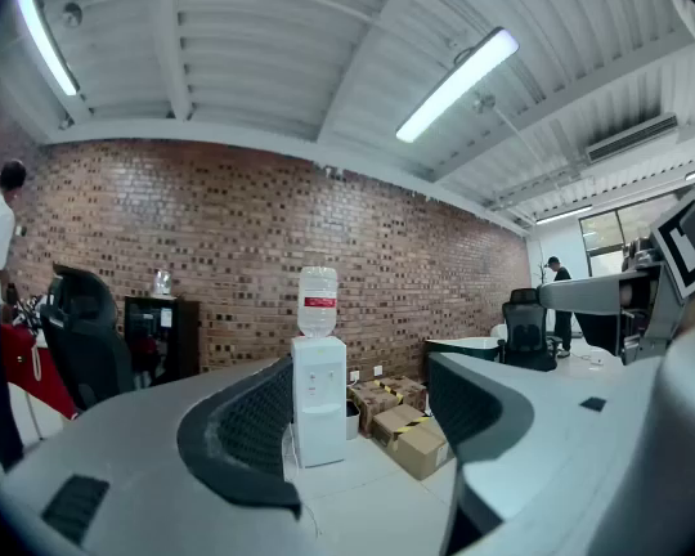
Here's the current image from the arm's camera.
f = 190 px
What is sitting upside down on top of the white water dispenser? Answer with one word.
Bottle
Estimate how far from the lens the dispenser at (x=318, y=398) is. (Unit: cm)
It's roughly 108 cm from the lens.
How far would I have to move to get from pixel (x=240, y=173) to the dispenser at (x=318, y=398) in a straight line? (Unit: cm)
186 cm
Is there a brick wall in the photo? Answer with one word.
Yes
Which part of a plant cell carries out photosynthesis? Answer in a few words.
The chloroplast
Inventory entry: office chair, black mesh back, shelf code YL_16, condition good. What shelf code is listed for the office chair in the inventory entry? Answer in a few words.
YL_16
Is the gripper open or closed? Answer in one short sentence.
The gripper is open.
